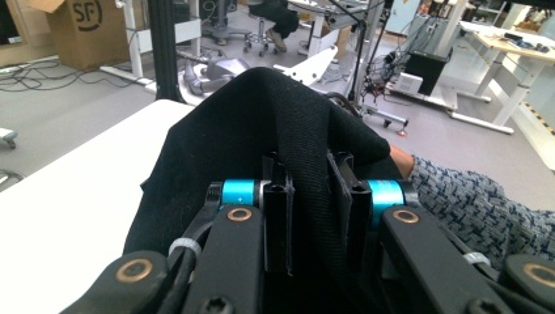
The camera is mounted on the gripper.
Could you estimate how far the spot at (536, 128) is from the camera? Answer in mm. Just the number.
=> 2460
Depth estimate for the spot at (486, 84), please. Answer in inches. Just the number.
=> 112.5
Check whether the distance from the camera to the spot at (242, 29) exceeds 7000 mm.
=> no
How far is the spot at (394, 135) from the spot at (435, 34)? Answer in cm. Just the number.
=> 126.8
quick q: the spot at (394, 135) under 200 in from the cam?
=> yes
